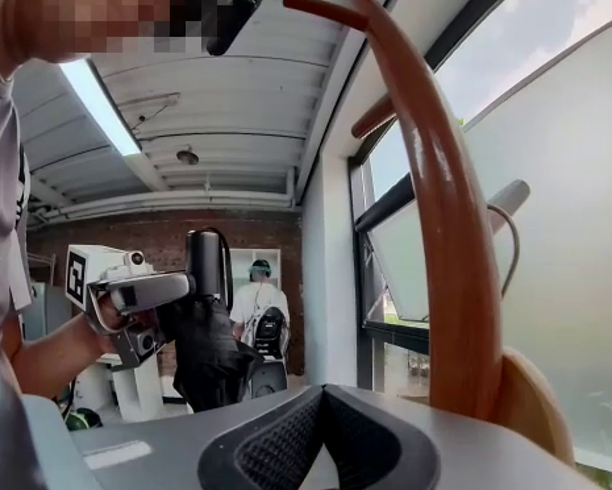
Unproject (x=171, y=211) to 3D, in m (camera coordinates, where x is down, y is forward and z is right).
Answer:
(-0.498, 2.475, -1.781)

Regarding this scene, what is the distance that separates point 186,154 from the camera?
5.092 feet

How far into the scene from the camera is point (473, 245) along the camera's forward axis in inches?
2.63

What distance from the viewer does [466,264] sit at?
0.219 ft

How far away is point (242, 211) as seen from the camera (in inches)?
102.50

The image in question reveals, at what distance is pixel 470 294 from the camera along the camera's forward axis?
62mm

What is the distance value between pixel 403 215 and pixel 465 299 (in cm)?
122.8

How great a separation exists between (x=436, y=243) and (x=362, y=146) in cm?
179.2

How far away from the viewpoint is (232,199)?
234.5cm

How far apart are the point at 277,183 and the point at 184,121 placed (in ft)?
4.31

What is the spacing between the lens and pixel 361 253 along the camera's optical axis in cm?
151.6

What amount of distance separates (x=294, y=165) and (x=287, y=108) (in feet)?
2.50

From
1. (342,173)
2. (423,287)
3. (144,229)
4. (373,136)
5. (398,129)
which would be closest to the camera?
(423,287)

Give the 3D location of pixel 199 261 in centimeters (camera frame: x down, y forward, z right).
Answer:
(1.3, 18.5, -10.4)

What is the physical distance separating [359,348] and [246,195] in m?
1.97

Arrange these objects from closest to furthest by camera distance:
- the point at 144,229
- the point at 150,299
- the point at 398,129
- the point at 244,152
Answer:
the point at 150,299 < the point at 398,129 < the point at 244,152 < the point at 144,229

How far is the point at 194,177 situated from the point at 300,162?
1359mm

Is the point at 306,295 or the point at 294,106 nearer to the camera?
the point at 294,106

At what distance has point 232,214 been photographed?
2574 mm

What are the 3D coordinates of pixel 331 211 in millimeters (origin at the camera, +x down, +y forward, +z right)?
(-274, 1620, 199)

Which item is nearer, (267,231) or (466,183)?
(466,183)

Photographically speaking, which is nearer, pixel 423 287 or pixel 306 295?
pixel 423 287

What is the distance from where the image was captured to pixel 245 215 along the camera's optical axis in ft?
8.52
